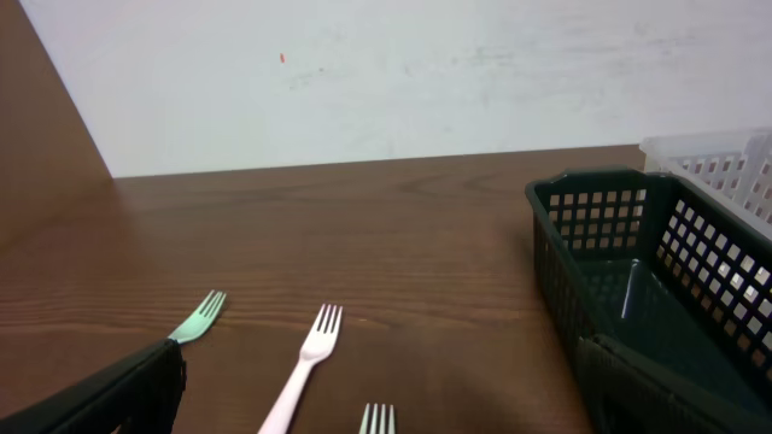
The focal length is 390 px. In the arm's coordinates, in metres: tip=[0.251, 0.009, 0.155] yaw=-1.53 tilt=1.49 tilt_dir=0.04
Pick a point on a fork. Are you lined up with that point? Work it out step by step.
Fork: pixel (317, 347)
Going straight down, the gripper lands: below the image
Gap right in the image ≈ -0.070 m
Gap up in the image ≈ 0.149 m
Image right, in the arm's axes = (cos(yaw), sin(yaw)) = (cos(-1.53), sin(-1.53)) = (0.041, -0.999)
Image up, in the arm's axes = (-sin(yaw), cos(yaw)) = (0.999, 0.041)
Move = gap right * image right + gap up * image up = -0.070 * (0.041, -0.999) + 0.149 * (0.999, 0.041) = (0.146, 0.076) m
Target = tip + move = (0.251, 0.009) + (0.146, 0.076) = (0.397, 0.085) m
Distance to move = sqrt(0.146^2 + 0.076^2) = 0.165 m
Lined up (within 0.02 m)? 0.165 >= 0.02, so no
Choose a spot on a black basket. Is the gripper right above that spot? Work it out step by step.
Black basket: pixel (653, 264)
Going straight down, the gripper lands: below the image
Gap right in the image ≈ 0.224 m
Gap up in the image ≈ 0.210 m
Image right, in the arm's axes = (cos(yaw), sin(yaw)) = (cos(-1.53), sin(-1.53)) = (0.041, -0.999)
Image up, in the arm's axes = (-sin(yaw), cos(yaw)) = (0.999, 0.041)
Move = gap right * image right + gap up * image up = 0.224 * (0.041, -0.999) + 0.210 * (0.999, 0.041) = (0.219, -0.215) m
Target = tip + move = (0.251, 0.009) + (0.219, -0.215) = (0.470, -0.206) m
Distance to move = sqrt(0.219^2 + (-0.215)^2) = 0.307 m
Lined up (within 0.02 m)? 0.307 >= 0.02, so no
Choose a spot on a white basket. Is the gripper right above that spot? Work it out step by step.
White basket: pixel (721, 160)
Going straight down, the gripper lands: below the image
Gap right in the image ≈ 0.314 m
Gap up in the image ≈ 0.282 m
Image right, in the arm's axes = (cos(yaw), sin(yaw)) = (cos(-1.53), sin(-1.53)) = (0.041, -0.999)
Image up, in the arm's axes = (-sin(yaw), cos(yaw)) = (0.999, 0.041)
Move = gap right * image right + gap up * image up = 0.314 * (0.041, -0.999) + 0.282 * (0.999, 0.041) = (0.295, -0.302) m
Target = tip + move = (0.251, 0.009) + (0.295, -0.302) = (0.546, -0.293) m
Distance to move = sqrt(0.295^2 + (-0.302)^2) = 0.422 m
Lined up (within 0.02 m)? 0.422 >= 0.02, so no
